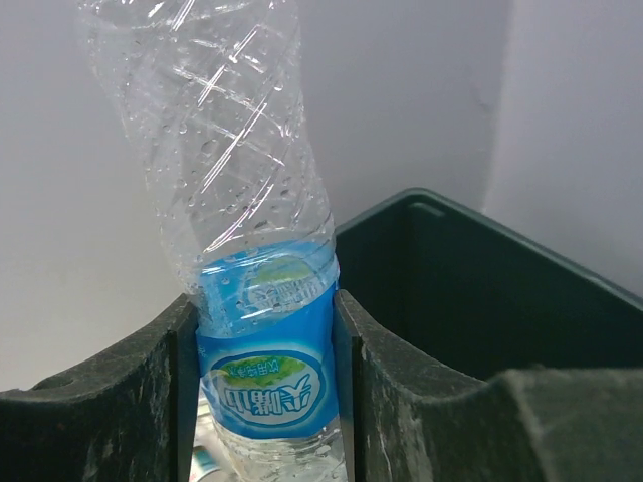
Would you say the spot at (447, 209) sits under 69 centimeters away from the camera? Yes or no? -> Yes
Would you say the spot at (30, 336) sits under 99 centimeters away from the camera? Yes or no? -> Yes
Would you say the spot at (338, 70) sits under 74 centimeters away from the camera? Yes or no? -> Yes
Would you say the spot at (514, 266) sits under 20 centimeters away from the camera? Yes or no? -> No
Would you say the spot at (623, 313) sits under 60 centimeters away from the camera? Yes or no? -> Yes
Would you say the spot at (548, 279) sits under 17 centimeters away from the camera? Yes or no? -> No
